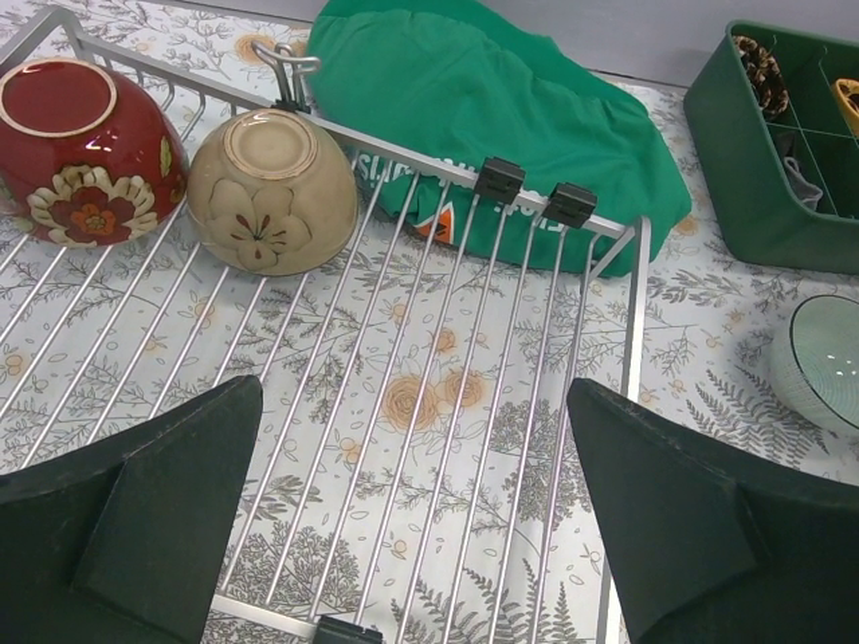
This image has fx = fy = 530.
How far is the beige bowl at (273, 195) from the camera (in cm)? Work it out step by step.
Real size ≈ 10.1 cm
Opposite edges: (188, 193), (356, 193)
Apparent size = 356 - 188 = 168 px
Distance from the camera = focal length * real size / apparent size = 530 * 10.1 / 168 = 31.9 cm
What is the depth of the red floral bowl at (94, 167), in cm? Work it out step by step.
Real size ≈ 10.2 cm
Opposite edges: (93, 65), (93, 246)
Apparent size = 246 - 65 = 181 px
Distance from the camera = focal length * real size / apparent size = 530 * 10.2 / 181 = 29.9 cm
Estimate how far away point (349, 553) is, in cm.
31.9
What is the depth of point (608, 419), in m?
0.12
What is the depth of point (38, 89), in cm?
28.3
